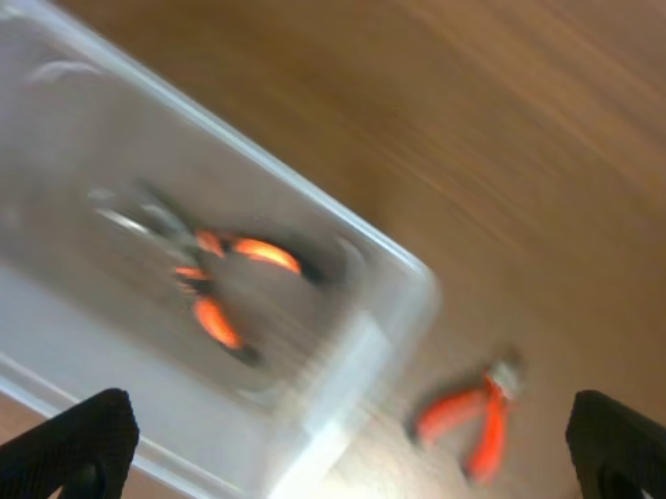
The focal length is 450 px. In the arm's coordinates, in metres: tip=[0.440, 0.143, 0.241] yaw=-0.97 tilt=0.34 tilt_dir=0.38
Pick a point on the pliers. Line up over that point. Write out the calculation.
Pliers: at (189, 244)
Where the gripper would land: (325, 262)
Gap right in the picture: about -0.102 m
Gap up in the picture: about 0.014 m
Picture right, in the arm's axes = (cos(yaw), sin(yaw)) = (cos(-0.97), sin(-0.97)) = (0.565, -0.825)
Picture up, in the arm's axes = (-sin(yaw), cos(yaw)) = (0.825, 0.565)
Move = gap right * picture right + gap up * picture up = -0.102 * (0.565, -0.825) + 0.014 * (0.825, 0.565) = (-0.046, 0.092) m
New position = tip + move = (0.440, 0.143) + (-0.046, 0.092) = (0.394, 0.235) m
Length of the move = sqrt((-0.046)^2 + 0.092^2) = 0.103 m
Lined up before moving (within 0.02 m)? 0.103 >= 0.02, so no
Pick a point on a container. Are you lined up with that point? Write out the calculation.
Container: at (50, 311)
Where the gripper would land: (325, 262)
Gap right in the picture: about -0.208 m
Gap up in the picture: about -0.037 m
Picture right, in the arm's axes = (cos(yaw), sin(yaw)) = (cos(-0.97), sin(-0.97)) = (0.565, -0.825)
Picture up, in the arm's axes = (-sin(yaw), cos(yaw)) = (0.825, 0.565)
Move = gap right * picture right + gap up * picture up = -0.208 * (0.565, -0.825) + (-0.037) * (0.825, 0.565) = (-0.148, 0.151) m
New position = tip + move = (0.440, 0.143) + (-0.148, 0.151) = (0.292, 0.294) m
Length of the move = sqrt((-0.148)^2 + 0.151^2) = 0.211 m
Lined up (within 0.02 m)? 0.211 >= 0.02, so no
